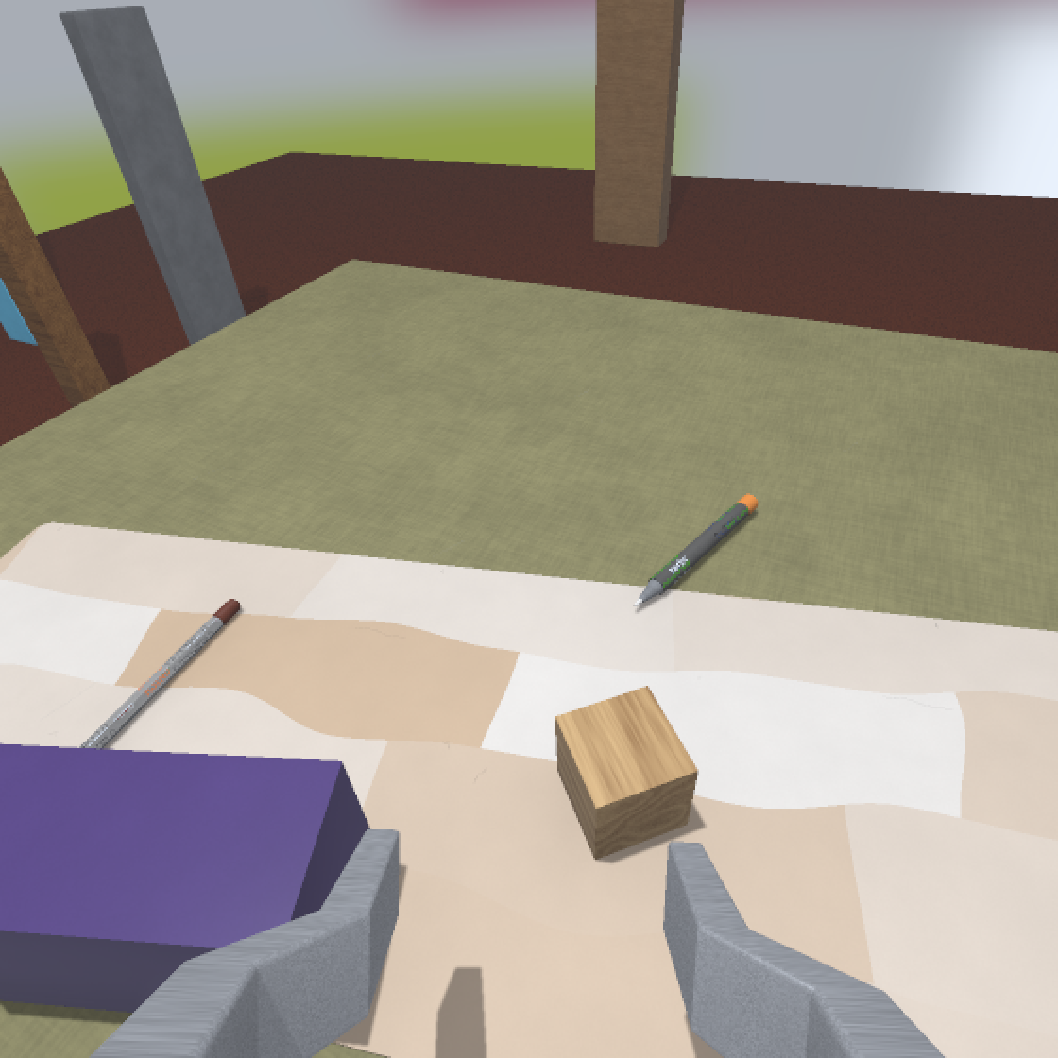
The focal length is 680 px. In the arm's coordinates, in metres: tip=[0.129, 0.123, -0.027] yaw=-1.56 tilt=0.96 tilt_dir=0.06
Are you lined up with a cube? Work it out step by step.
Cube: pixel (624, 771)
Spot straight below the gripper: (543, 980)
Error right in the picture ≈ 0.028 m
Error up in the picture ≈ 0.050 m
Picture right, in the arm's axes = (cos(yaw), sin(yaw)) = (cos(-1.56), sin(-1.56)) = (0.011, -1.000)
Picture up, in the arm's axes = (-sin(yaw), cos(yaw)) = (1.000, 0.011)
Move = error right × picture right + error up × picture up = 0.028 × (0.011, -1.000) + 0.050 × (1.000, 0.011) = (0.050, -0.027) m
New position = tip + move = (0.129, 0.123) + (0.050, -0.027) = (0.179, 0.096) m
Length of the move = √(0.050² + (-0.027)²) = 0.057 m
Lined up (within 0.02 m)? 0.057 ≥ 0.02, so no
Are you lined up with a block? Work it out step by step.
Block: pixel (155, 862)
Spot straight below the gripper: (543, 980)
Error right in the picture ≈ -0.100 m
Error up in the picture ≈ 0.007 m
Picture right, in the arm's axes = (cos(yaw), sin(yaw)) = (cos(-1.56), sin(-1.56)) = (0.011, -1.000)
Picture up, in the arm's axes = (-sin(yaw), cos(yaw)) = (1.000, 0.011)
Move = error right × picture right + error up × picture up = -0.100 × (0.011, -1.000) + 0.007 × (1.000, 0.011) = (0.006, 0.100) m
New position = tip + move = (0.129, 0.123) + (0.006, 0.100) = (0.135, 0.223) m
Length of the move = √(0.006² + 0.100²) = 0.100 m
Lined up (within 0.02 m)? 0.100 ≥ 0.02, so no
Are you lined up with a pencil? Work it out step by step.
Pencil: pixel (161, 677)
Spot straight below the gripper: (543, 980)
Error right in the picture ≈ -0.172 m
Error up in the picture ≈ 0.114 m
Picture right, in the arm's axes = (cos(yaw), sin(yaw)) = (cos(-1.56), sin(-1.56)) = (0.011, -1.000)
Picture up, in the arm's axes = (-sin(yaw), cos(yaw)) = (1.000, 0.011)
Move = error right × picture right + error up × picture up = -0.172 × (0.011, -1.000) + 0.114 × (1.000, 0.011) = (0.112, 0.173) m
New position = tip + move = (0.129, 0.123) + (0.112, 0.173) = (0.241, 0.296) m
Length of the move = √(0.112² + 0.173²) = 0.206 m
Lined up (within 0.02 m)? 0.206 ≥ 0.02, so no
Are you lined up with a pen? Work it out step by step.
Pen: pixel (698, 548)
Spot straight below the gripper: (543, 980)
Error right in the picture ≈ 0.077 m
Error up in the picture ≈ 0.189 m
Picture right, in the arm's axes = (cos(yaw), sin(yaw)) = (cos(-1.56), sin(-1.56)) = (0.011, -1.000)
Picture up, in the arm's axes = (-sin(yaw), cos(yaw)) = (1.000, 0.011)
Move = error right × picture right + error up × picture up = 0.077 × (0.011, -1.000) + 0.189 × (1.000, 0.011) = (0.190, -0.075) m
New position = tip + move = (0.129, 0.123) + (0.190, -0.075) = (0.319, 0.048) m
Length of the move = √(0.190² + (-0.075)²) = 0.204 m
Lined up (within 0.02 m)? 0.204 ≥ 0.02, so no
